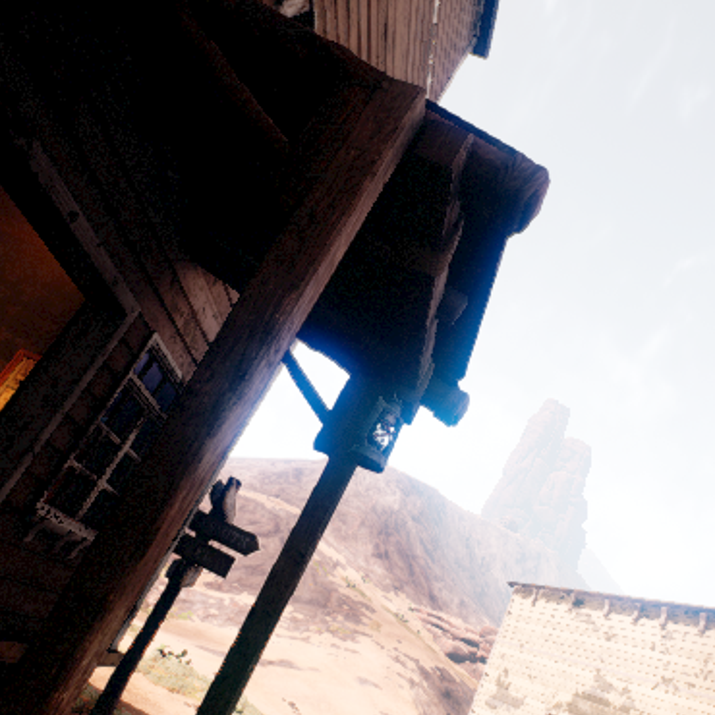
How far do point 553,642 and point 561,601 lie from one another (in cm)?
139

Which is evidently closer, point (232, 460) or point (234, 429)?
point (234, 429)

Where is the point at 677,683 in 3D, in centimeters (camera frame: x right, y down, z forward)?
(827, 844, 1471)

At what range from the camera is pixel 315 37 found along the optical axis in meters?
2.40

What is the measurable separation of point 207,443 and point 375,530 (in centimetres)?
5883

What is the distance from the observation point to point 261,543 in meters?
44.5

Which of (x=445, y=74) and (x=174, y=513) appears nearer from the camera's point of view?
(x=174, y=513)

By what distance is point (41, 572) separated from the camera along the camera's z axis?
4503 mm

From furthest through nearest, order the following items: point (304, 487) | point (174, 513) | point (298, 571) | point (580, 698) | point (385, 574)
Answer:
point (304, 487) > point (385, 574) > point (580, 698) > point (298, 571) > point (174, 513)

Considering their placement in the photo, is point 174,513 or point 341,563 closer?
point 174,513

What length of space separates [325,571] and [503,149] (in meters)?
44.4

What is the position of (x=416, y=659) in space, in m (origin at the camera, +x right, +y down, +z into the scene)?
(3.46, 17.72, 34.09)

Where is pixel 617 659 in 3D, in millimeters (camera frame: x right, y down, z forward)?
(7486, 8733, 16538)

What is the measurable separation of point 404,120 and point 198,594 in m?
36.5

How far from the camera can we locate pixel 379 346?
413 cm

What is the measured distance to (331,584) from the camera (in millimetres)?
41352

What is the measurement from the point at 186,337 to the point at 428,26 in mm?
5288

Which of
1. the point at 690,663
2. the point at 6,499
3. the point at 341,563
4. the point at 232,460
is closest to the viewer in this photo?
the point at 6,499

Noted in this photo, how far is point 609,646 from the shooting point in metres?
17.0

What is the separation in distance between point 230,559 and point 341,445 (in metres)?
4.24

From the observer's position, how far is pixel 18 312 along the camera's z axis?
26.1ft

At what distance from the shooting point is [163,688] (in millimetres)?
11936

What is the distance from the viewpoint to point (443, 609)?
184ft
